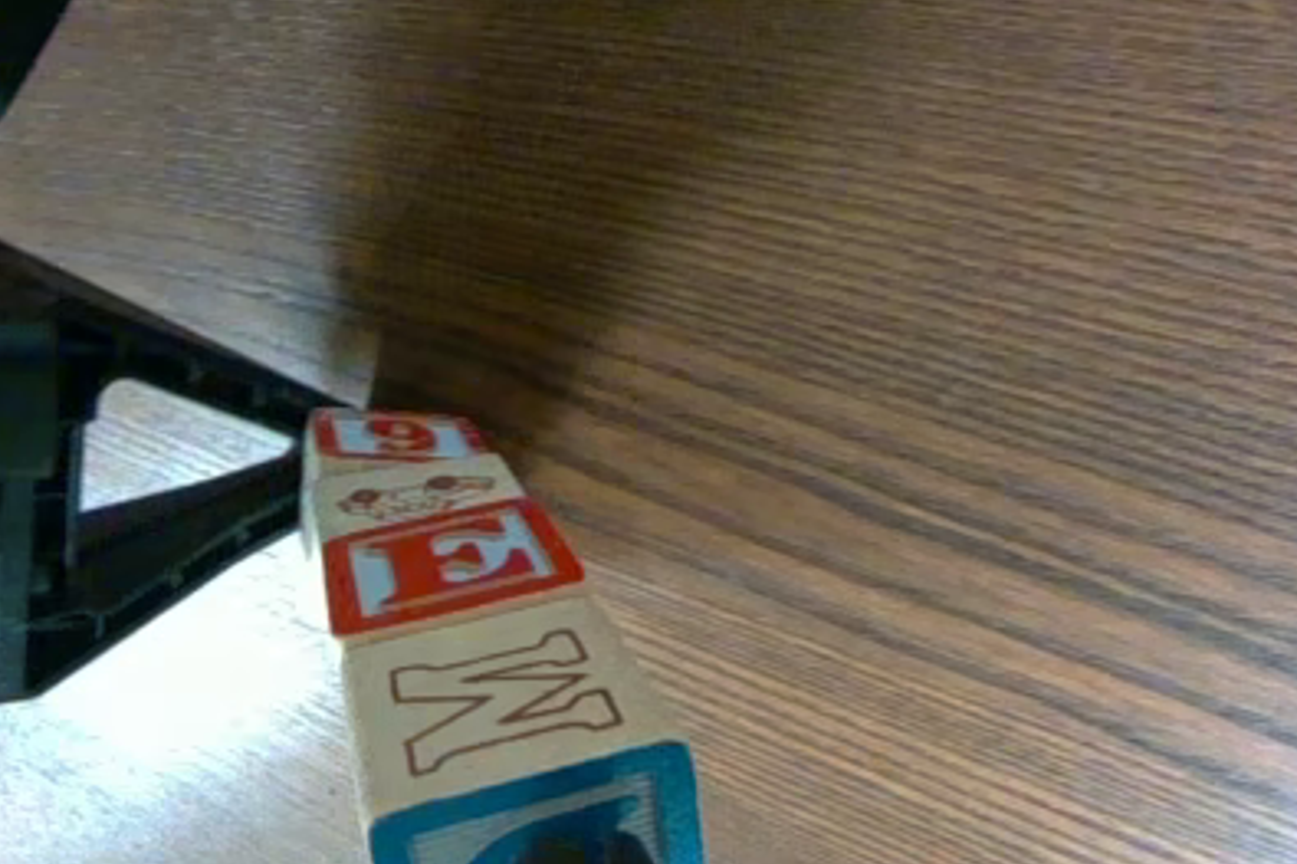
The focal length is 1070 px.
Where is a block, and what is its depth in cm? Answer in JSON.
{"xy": [523, 747], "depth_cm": 9.5}
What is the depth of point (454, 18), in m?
0.189
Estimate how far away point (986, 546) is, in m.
0.162
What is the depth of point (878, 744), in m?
0.177
